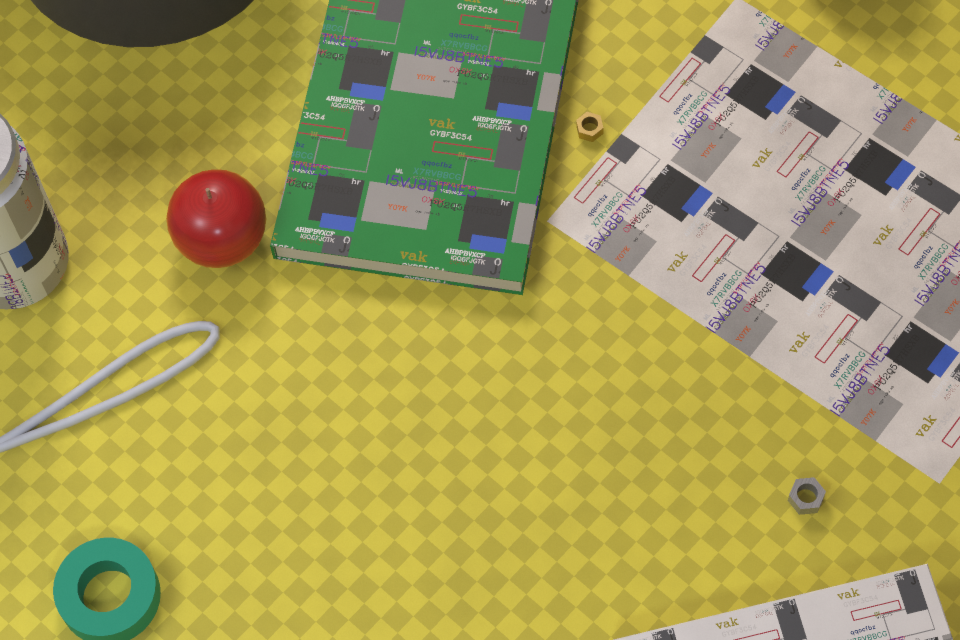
camera range to the point at (822, 491)	139 centimetres
camera range to the point at (270, 596)	139 centimetres
camera range to the nut seen at (589, 119)	151 centimetres
camera range to the point at (737, 89)	152 centimetres
camera range to the point at (885, 438)	141 centimetres
camera range to the point at (909, 57)	153 centimetres
d(the point at (893, 132), the point at (909, 57))	6 centimetres
